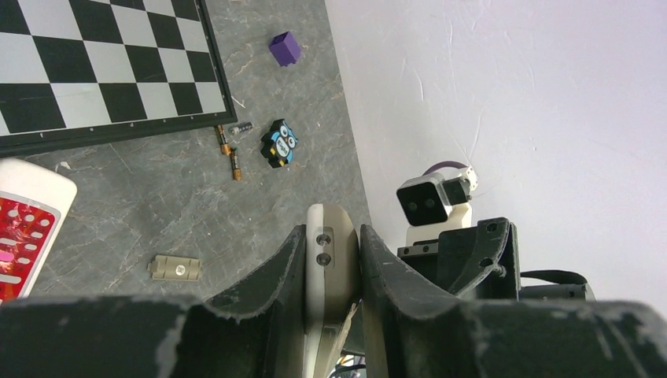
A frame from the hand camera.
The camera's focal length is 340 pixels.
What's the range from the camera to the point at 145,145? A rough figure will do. 35 cm
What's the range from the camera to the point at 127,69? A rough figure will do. 32 cm
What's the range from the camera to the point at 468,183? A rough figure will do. 30 cm
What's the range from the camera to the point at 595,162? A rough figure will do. 64 cm
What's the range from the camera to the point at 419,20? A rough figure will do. 71 cm
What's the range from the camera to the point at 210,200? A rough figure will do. 41 cm
